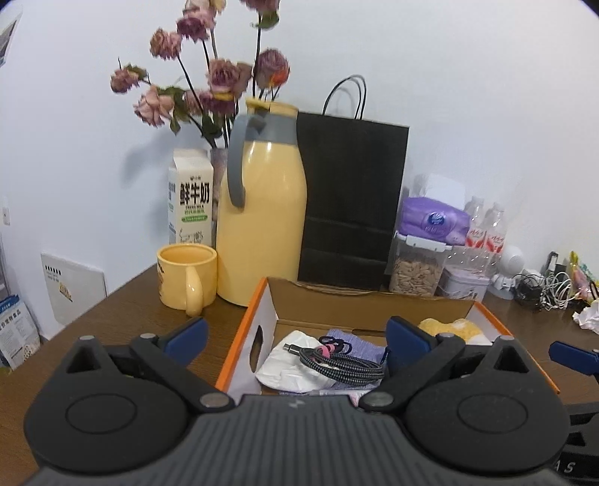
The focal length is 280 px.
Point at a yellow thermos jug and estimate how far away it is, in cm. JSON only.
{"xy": [262, 189], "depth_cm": 37.3}
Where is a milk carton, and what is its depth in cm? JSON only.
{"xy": [190, 171], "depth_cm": 45.9}
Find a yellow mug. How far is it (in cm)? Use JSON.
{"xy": [196, 274], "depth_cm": 36.0}
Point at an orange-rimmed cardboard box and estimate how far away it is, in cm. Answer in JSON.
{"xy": [281, 306], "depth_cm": 38.5}
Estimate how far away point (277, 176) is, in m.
0.380
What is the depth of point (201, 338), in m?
0.124
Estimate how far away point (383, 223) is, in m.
0.507
